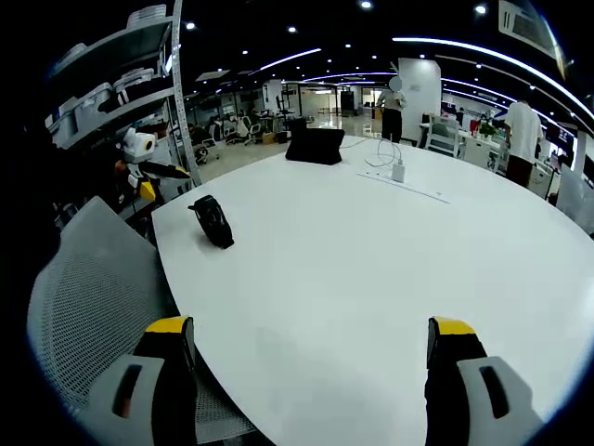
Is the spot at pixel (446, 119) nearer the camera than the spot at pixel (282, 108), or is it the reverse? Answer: the spot at pixel (446, 119)
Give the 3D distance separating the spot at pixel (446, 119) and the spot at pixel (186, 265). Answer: 328.1 centimeters
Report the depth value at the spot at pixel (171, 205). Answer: 55.7 centimeters
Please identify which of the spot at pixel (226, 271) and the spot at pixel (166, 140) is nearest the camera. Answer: the spot at pixel (226, 271)
